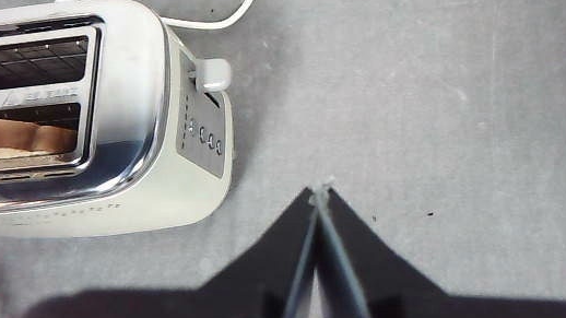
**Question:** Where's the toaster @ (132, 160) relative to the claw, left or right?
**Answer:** left

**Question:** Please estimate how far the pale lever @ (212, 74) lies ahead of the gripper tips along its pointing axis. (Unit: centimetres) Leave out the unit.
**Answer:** 25.4

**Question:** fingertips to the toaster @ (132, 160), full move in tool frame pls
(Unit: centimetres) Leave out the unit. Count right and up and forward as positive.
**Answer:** (-12.7, -8.1, 17.5)

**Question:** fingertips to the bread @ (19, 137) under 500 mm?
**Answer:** yes

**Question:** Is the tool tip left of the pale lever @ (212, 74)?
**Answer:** no

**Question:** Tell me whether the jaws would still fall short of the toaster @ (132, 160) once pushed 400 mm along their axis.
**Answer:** no

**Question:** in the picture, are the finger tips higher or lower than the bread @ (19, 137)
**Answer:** lower

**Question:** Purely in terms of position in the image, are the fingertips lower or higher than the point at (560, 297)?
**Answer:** higher

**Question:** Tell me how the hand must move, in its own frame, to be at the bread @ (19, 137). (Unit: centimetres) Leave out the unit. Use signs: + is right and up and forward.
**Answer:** (-19.1, -5.9, 16.5)

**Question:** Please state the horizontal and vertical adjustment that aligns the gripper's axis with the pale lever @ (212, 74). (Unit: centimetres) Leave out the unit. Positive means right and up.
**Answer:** (-8.9, -4.8)

